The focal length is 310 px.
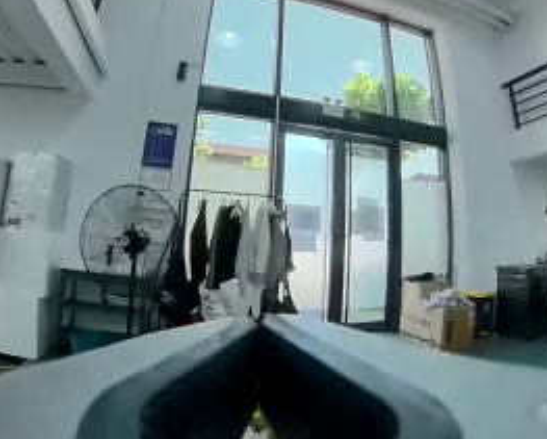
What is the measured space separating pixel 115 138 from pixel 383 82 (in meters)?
3.484

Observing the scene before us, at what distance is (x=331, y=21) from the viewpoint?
3769mm

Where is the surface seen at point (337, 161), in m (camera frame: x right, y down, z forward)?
(0.780, -0.688, 3.680)

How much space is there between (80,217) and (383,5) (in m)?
4.710

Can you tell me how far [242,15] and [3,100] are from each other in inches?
114.76

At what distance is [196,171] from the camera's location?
3.161 meters

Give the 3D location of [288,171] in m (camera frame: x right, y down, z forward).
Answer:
(0.167, -0.537, 3.503)

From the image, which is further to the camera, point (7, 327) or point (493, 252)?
point (493, 252)

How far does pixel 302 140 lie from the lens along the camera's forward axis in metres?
3.570

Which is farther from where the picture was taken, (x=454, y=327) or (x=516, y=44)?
(x=516, y=44)

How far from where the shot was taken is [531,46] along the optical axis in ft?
12.067

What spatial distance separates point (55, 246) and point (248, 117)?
232.2 cm

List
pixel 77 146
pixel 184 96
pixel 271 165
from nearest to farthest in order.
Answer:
pixel 77 146
pixel 184 96
pixel 271 165

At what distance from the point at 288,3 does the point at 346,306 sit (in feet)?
12.986

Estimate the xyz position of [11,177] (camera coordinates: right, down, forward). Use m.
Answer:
(-2.170, -0.274, 2.115)

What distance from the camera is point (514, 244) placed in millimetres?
4129

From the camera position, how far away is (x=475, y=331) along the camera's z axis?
3.358 m

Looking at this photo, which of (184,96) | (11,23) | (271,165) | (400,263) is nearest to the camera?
(11,23)

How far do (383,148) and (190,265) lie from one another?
9.158 ft

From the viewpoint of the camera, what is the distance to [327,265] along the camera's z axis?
3.586m

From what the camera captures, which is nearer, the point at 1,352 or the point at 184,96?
the point at 1,352

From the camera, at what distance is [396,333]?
3.710 meters

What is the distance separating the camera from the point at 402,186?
391.5 centimetres
